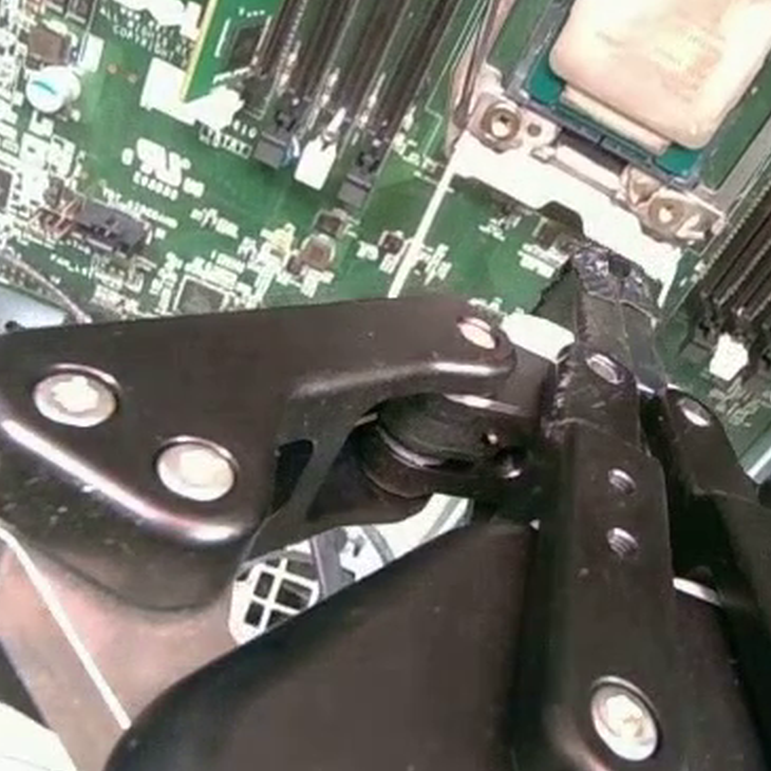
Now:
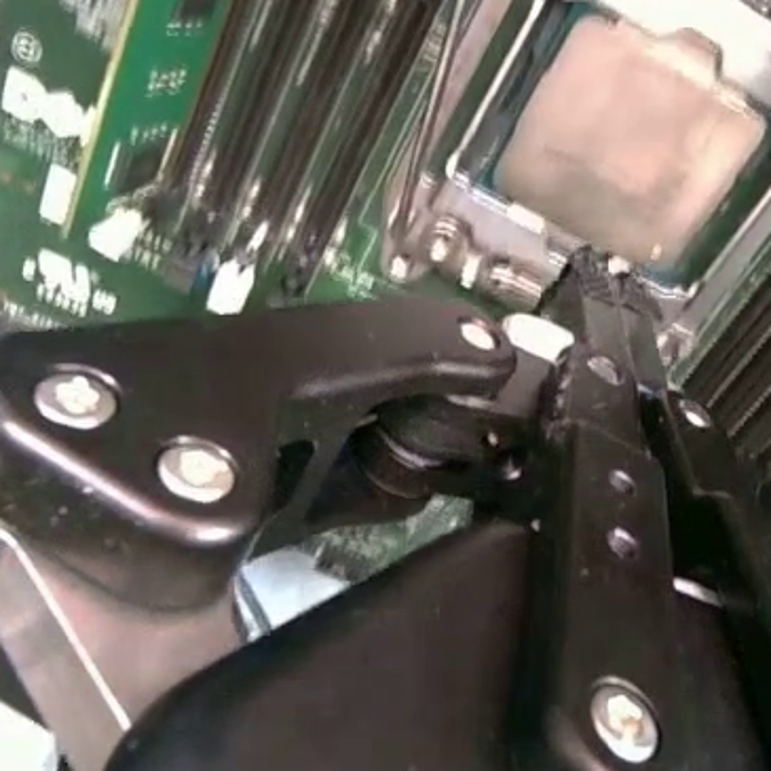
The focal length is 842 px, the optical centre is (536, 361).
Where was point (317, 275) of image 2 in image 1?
[388, 157]
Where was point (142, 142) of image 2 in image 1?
[247, 20]
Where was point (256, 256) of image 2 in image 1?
[336, 136]
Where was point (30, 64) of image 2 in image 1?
out of view
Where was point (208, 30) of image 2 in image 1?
out of view
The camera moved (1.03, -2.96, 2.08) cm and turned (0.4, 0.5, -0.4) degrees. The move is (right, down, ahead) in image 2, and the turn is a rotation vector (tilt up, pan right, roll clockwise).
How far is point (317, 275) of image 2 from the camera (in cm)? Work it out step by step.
Match in image 1: (388, 157)
Lens distortion: small
Without the rotation = (388, 157) rotated by (-0.4, -0.5, 0.4) degrees = (382, 162)
Disparity in y = 162 - 275 = -113 px
Pixels from centre = 162 - 361 = -199 px
Depth = (focal length × move down - pixels from centre × move ahead) / disparity = (842 × (-2.96) - (-199) × 2.08) / (-113) = (-2492.32 - (-413.92)) / (-113) = -2078.4 / (-113) = 18.4 cm
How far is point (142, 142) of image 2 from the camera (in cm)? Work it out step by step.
Match in image 1: (247, 20)
Lens distortion: small
Without the rotation = (247, 20) rotated by (-0.4, -0.5, 0.4) degrees = (242, 24)
Disparity in y = 24 - 142 = -118 px
Pixels from centre = 24 - 361 = -337 px
Depth = (focal length × move down - pixels from centre × move ahead) / disparity = (842 × (-2.96) - (-337) × 2.08) / (-118) = (-2492.32 - (-700.96)) / (-118) = -1791.36 / (-118) = 15.2 cm
